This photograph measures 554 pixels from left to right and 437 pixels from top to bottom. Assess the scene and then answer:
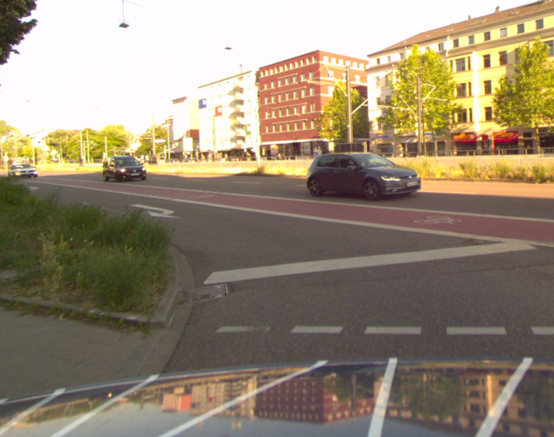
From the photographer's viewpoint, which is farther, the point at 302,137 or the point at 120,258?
the point at 302,137

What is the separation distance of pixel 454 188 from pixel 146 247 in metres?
10.4

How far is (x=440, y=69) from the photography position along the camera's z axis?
138 feet

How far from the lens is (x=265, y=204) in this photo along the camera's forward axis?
13707 millimetres

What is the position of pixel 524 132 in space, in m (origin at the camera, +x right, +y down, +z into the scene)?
(29.47, -9.90, 41.28)

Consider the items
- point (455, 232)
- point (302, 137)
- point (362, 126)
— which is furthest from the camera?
point (302, 137)

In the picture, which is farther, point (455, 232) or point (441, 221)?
point (441, 221)

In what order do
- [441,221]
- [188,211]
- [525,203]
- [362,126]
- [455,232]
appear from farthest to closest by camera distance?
[362,126] > [188,211] > [525,203] > [441,221] > [455,232]

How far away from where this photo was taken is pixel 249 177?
2760cm

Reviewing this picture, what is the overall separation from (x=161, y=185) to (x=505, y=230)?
70.8 ft

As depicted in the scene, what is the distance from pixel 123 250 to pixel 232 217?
3871 millimetres

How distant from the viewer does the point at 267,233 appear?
9129mm

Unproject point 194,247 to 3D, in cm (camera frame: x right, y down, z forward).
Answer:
(-140, 51, 855)

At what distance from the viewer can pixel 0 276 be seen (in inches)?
278

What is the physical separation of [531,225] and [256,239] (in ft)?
18.2

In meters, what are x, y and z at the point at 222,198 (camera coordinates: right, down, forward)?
(-1.81, -0.83, 16.53)

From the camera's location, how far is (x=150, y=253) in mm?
6942

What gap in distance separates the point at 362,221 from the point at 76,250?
208 inches

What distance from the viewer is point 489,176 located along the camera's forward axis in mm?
13813

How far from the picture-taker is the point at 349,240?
7.54m

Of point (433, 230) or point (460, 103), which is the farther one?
point (460, 103)

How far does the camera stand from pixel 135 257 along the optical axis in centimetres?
697

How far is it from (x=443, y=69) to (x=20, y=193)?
4045cm
